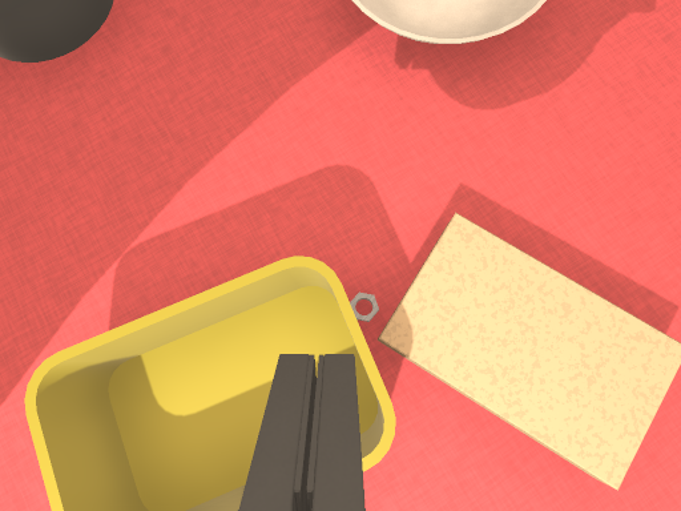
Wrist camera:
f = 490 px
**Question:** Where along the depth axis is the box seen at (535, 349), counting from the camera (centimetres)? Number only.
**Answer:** 26.7

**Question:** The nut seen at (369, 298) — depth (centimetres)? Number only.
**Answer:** 29.5

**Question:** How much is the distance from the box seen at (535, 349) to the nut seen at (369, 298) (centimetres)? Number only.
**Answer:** 9.7

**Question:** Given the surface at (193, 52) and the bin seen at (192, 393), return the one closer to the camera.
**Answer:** bin seen at (192, 393)

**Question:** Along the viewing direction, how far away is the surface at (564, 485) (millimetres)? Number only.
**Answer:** 279

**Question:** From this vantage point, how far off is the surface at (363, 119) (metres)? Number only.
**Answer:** 0.328

